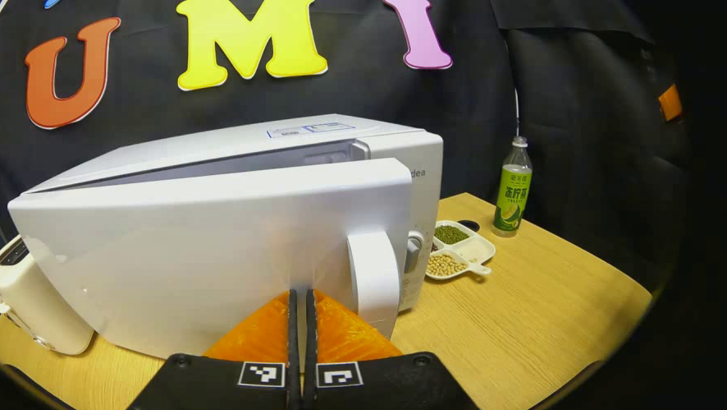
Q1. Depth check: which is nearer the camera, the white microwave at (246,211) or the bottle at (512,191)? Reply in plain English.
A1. The white microwave.

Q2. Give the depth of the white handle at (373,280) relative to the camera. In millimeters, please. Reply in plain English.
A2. It's 127 mm away.

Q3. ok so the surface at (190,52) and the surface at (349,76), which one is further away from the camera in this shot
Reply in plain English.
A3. My answer is the surface at (349,76).

